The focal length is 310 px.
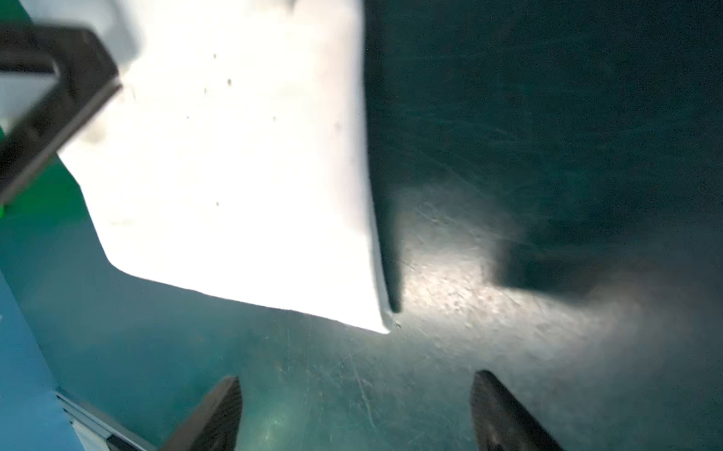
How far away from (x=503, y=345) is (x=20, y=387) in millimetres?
777

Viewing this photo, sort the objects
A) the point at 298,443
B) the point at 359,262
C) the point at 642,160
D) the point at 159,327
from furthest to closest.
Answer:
the point at 159,327
the point at 298,443
the point at 359,262
the point at 642,160

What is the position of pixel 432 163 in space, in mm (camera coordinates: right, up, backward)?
(26, 21, -113)

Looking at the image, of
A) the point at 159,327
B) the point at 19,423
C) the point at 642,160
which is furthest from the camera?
the point at 19,423

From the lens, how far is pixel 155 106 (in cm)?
13.9

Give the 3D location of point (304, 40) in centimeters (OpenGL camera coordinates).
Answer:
(-2.0, 6.2, -10.7)

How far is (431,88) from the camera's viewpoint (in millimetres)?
105

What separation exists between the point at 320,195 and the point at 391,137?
37 millimetres

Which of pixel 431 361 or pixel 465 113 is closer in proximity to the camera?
pixel 465 113

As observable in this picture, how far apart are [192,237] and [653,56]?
0.666 ft

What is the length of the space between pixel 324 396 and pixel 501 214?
143 mm

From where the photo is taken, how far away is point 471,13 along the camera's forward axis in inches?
3.71

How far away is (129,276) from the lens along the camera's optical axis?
24.1 centimetres

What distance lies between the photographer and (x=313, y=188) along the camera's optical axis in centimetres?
12.9

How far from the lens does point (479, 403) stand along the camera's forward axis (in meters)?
0.093

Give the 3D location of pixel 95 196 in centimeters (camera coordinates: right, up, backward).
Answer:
(-18.9, 1.9, -20.4)

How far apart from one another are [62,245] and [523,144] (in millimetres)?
402

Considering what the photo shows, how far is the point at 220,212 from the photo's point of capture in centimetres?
15.4

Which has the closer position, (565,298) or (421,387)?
(565,298)

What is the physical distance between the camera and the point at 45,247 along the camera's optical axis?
313mm

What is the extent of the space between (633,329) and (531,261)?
3.5 centimetres

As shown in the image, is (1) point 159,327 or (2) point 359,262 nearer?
(2) point 359,262

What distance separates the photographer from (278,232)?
0.474 feet
